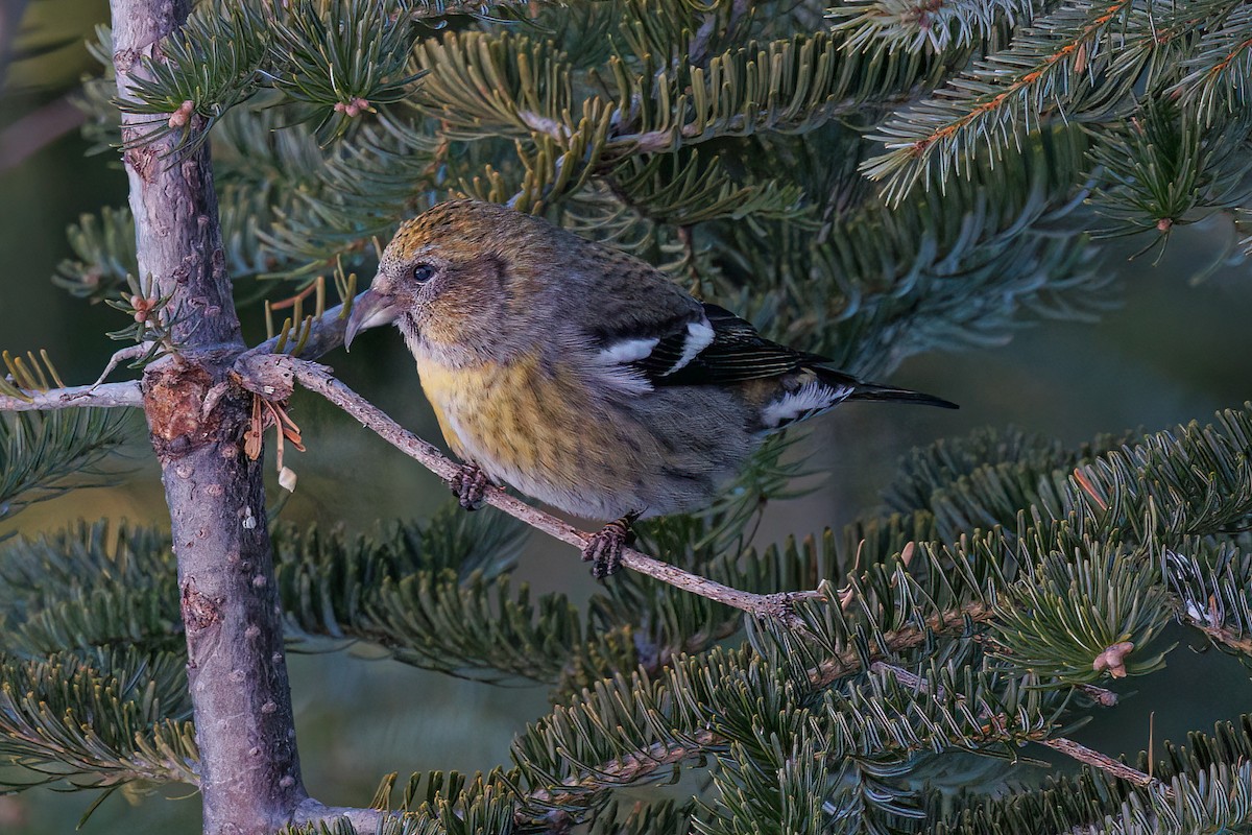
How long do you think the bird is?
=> About 15 cm
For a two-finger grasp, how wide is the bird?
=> About 7 cm
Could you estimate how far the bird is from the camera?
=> About 44 cm
